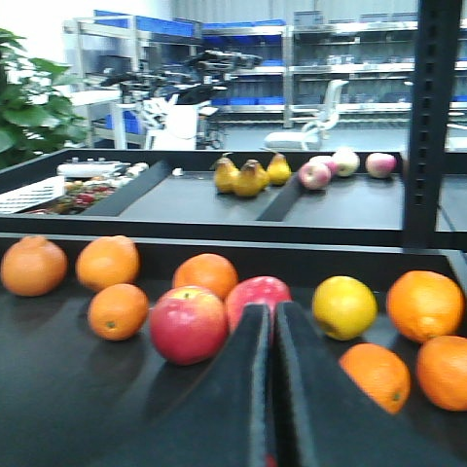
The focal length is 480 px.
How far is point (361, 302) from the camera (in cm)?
62.0
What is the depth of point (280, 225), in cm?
88.1
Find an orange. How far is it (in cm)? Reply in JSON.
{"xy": [452, 367], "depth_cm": 49.0}
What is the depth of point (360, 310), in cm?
61.6
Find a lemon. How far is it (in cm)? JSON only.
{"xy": [344, 306], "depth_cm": 61.2}
